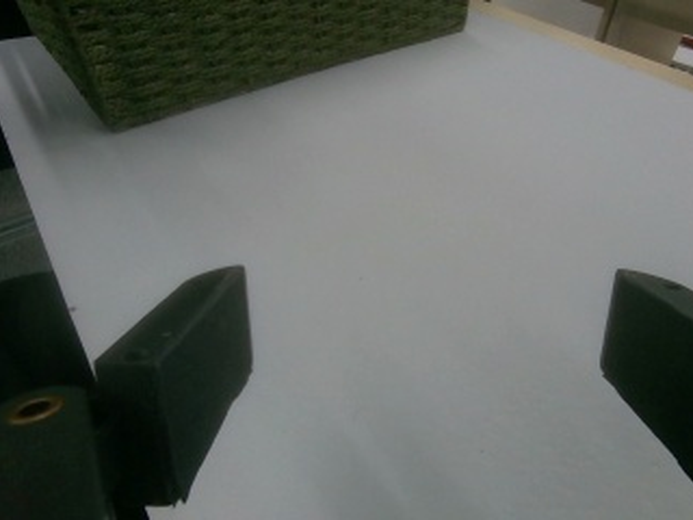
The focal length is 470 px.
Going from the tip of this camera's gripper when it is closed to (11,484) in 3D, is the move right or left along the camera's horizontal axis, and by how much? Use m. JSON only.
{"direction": "left", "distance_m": 0.051}

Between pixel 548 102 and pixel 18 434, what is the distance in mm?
424

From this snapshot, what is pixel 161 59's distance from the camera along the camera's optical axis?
1.172 ft

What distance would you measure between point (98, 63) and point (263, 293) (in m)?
0.220

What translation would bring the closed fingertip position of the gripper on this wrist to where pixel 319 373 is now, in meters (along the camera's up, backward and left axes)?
(-0.044, -0.101, 0.030)

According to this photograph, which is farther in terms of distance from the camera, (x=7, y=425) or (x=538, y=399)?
(x=538, y=399)

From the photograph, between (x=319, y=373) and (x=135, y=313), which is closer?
(x=319, y=373)

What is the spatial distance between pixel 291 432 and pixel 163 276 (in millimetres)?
117

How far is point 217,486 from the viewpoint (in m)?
0.179

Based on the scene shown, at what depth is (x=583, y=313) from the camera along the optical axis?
9.03 inches

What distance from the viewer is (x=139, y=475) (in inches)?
2.50

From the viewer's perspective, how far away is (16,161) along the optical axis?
34.4cm

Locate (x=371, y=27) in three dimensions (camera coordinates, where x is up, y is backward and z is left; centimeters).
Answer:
(22.2, -44.6, -2.4)

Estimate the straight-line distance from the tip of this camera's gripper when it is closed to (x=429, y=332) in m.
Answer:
0.120

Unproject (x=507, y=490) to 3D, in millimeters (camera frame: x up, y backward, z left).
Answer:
(-87, -171, -60)

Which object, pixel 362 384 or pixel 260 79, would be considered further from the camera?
pixel 260 79

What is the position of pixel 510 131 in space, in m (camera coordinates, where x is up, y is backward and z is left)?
(0.101, -0.358, -0.128)

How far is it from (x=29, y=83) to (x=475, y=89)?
38.9cm

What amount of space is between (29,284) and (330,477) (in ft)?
0.871

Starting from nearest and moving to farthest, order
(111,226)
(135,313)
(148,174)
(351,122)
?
(135,313) < (111,226) < (148,174) < (351,122)

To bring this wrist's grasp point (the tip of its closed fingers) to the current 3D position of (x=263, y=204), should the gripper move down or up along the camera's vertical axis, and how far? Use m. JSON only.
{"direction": "up", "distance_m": 0.041}

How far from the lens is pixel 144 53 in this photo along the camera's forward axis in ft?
1.144

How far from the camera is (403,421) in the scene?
19.3 centimetres

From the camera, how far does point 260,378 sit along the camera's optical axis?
0.212 m

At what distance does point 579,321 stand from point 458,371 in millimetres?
70

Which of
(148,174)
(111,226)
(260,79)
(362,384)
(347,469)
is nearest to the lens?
(347,469)

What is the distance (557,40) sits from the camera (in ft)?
1.605
